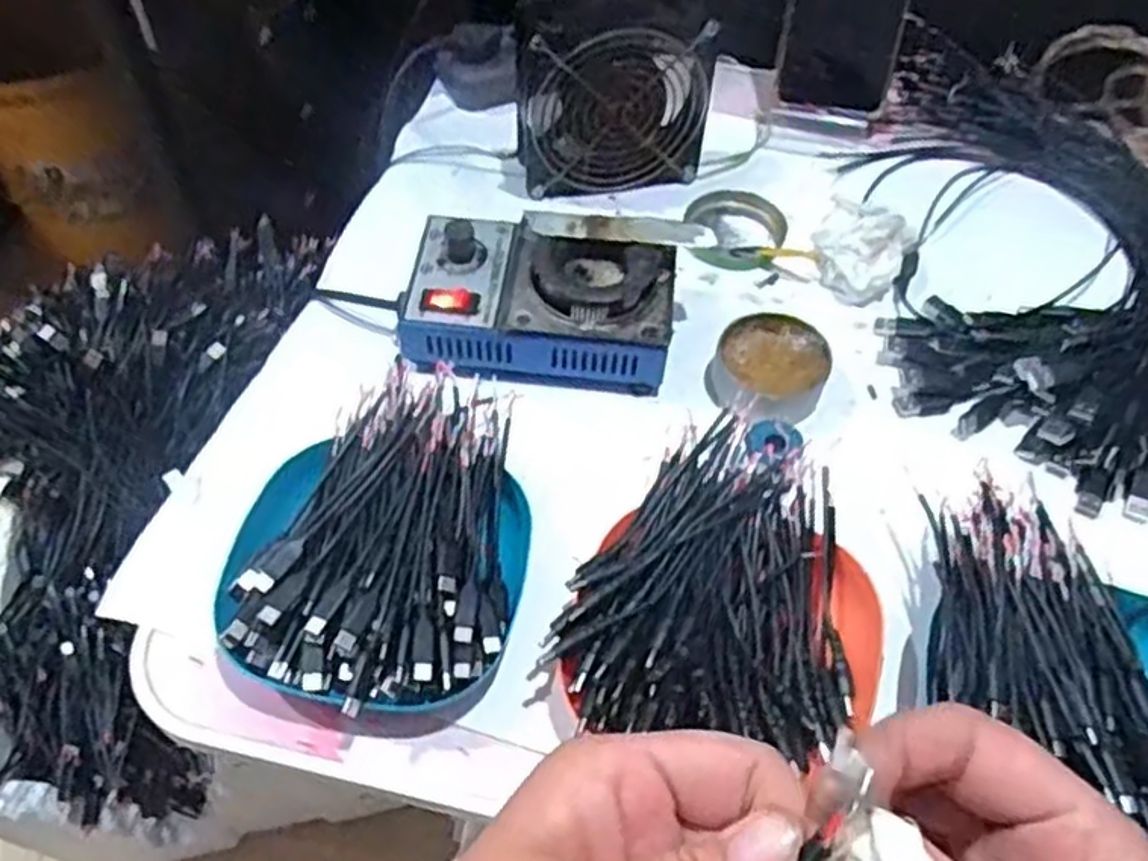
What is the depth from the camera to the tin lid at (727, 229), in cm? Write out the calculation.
Edges: (684, 220), (787, 220)
True size parallel to the image plane: about 6.8 cm
Apparent size = 787 - 684 = 103 px
Focal length: about 950 px
Distance from the camera = focal length * true size / apparent size = 950 * 6.8 / 103 = 62.7 cm
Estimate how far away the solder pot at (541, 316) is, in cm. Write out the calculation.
Edges: (400, 299), (672, 328)
True size parallel to the image plane: about 15.5 cm
Apparent size = sqrt((672 - 400)^2 + (328 - 299)^2) = 274 px
Distance from the camera = focal length * true size / apparent size = 950 * 15.5 / 274 = 53.7 cm
